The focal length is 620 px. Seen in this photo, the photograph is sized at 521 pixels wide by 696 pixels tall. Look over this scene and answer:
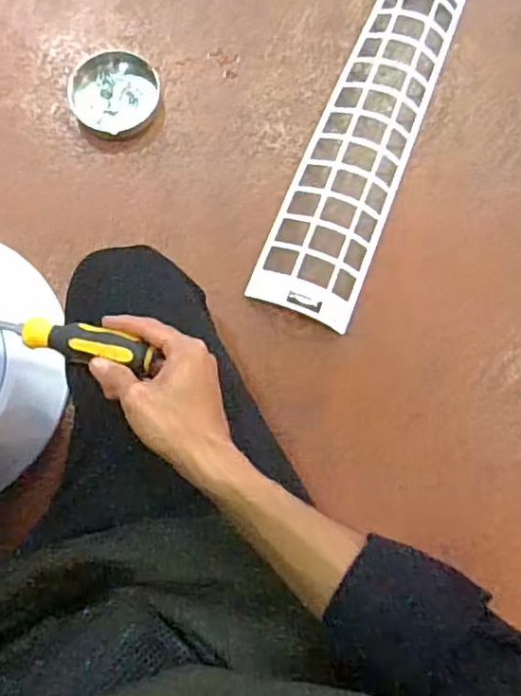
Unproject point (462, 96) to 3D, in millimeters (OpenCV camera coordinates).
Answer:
(273, -343, 841)

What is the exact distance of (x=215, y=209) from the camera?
31.06 inches

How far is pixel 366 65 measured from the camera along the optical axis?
2.663 ft

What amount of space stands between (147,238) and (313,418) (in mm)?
308

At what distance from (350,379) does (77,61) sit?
1.833 feet

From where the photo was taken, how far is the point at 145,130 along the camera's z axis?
799mm

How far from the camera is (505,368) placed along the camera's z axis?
2.586 feet

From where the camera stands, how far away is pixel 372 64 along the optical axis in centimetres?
80.6

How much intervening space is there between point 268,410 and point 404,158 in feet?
1.217

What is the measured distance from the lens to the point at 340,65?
82.3 cm

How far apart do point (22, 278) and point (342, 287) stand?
0.398 metres

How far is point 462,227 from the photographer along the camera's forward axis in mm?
838

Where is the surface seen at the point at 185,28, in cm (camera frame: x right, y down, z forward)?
(-10.5, -44.8, 82.1)

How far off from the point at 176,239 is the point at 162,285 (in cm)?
20.7

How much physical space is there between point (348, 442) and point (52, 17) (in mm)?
698

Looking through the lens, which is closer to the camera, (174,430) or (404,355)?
(174,430)

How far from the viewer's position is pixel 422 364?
80.2 centimetres

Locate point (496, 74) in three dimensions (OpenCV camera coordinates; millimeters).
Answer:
(322, -377, 850)

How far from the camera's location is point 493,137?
2.752 ft
